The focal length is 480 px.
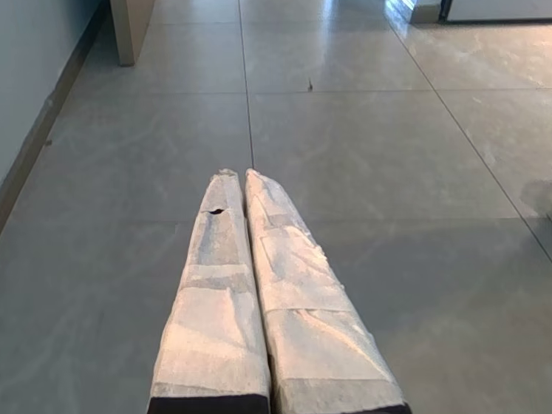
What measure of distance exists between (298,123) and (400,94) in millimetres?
386

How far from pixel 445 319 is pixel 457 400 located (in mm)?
164

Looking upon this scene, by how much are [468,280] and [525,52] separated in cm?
123.6

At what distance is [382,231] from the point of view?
3.736 feet

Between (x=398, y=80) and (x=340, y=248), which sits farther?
(x=398, y=80)

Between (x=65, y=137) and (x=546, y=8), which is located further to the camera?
(x=546, y=8)

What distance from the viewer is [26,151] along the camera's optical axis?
3.883 feet

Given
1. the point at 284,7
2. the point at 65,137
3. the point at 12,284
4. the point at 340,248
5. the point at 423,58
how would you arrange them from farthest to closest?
1. the point at 284,7
2. the point at 423,58
3. the point at 65,137
4. the point at 340,248
5. the point at 12,284

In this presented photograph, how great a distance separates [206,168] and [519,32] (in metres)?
1.504

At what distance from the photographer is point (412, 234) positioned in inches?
44.81

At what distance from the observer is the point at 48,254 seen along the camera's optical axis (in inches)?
39.06

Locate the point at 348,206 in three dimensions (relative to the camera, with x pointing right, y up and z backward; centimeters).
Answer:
(16.5, 0.1, -119.2)

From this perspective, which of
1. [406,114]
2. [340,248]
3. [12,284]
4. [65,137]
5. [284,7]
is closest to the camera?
[12,284]

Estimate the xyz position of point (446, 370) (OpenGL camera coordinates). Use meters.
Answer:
(0.289, -0.283, -0.885)

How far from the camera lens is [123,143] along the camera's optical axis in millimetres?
1329

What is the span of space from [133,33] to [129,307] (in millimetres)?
1119

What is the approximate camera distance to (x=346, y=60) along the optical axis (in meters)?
1.807

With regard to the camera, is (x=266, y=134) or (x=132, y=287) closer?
(x=132, y=287)

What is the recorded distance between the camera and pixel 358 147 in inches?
54.62

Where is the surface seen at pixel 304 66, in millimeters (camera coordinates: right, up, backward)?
(93, 497, -1752)

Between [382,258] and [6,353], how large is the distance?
774 millimetres

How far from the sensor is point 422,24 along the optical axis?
210.1 centimetres

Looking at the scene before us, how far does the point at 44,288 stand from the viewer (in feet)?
3.038
